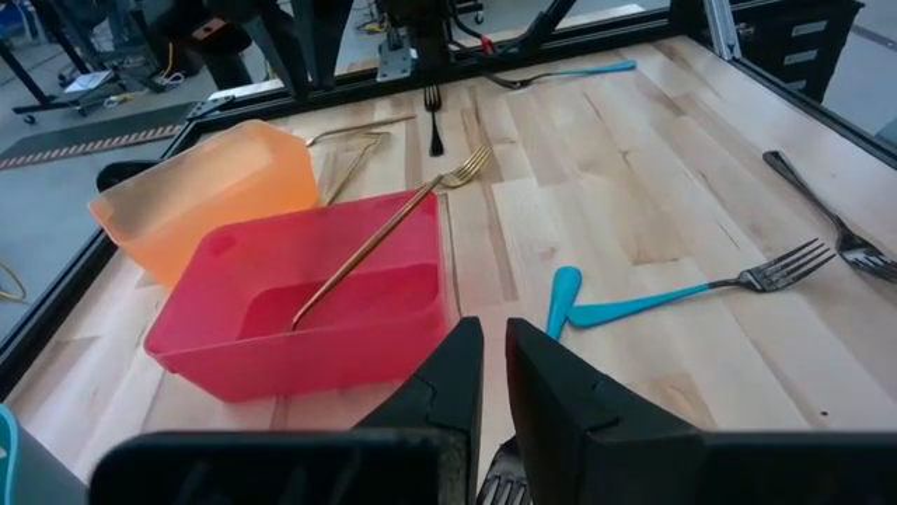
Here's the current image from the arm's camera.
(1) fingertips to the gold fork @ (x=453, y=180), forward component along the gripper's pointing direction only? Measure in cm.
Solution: Something like 36.6 centimetres.
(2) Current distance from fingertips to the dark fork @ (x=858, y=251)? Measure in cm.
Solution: The dark fork @ (x=858, y=251) is 33.4 centimetres away.
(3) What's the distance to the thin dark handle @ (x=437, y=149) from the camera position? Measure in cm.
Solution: The thin dark handle @ (x=437, y=149) sits about 51.8 centimetres away.
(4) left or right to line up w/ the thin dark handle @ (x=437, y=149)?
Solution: Hmm, left.
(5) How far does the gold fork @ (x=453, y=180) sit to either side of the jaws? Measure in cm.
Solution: 1.1 centimetres left, roughly.
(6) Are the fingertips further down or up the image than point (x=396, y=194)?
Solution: The fingertips are further down in the image.
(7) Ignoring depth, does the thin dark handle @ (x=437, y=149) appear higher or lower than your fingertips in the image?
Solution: In the image, the thin dark handle @ (x=437, y=149) appears higher than the fingertips.
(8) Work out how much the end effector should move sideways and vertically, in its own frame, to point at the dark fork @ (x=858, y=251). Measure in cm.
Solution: The sideways and vertical offset from the gripper's axis to the dark fork @ (x=858, y=251) is 26.7 centimetres right and 4.6 centimetres down.
